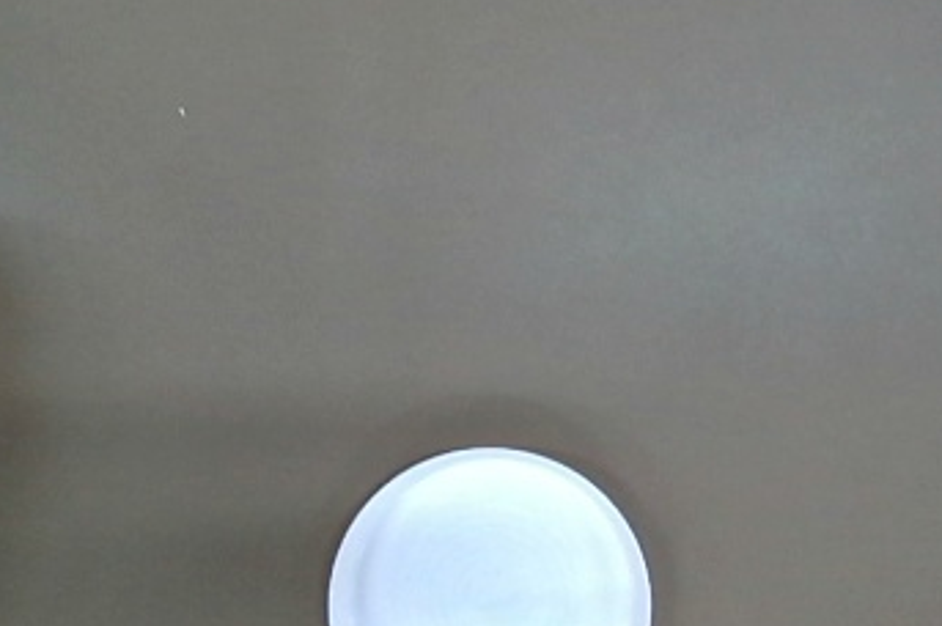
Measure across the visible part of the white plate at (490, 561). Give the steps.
Real size ~ 18.3 cm
Edges: (330, 606), (649, 606)
Apparent size = 649 - 330 = 319 px
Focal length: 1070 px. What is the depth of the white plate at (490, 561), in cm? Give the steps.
Distance = focal length * real size / apparent size = 1070 * 18.3 / 319 = 61.4 cm
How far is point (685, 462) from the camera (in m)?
0.627
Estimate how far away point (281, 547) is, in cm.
62.3
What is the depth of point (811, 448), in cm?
62.9
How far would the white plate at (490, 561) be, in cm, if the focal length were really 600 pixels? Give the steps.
Distance = focal length * real size / apparent size = 600 * 18.3 / 319 = 34.4 cm
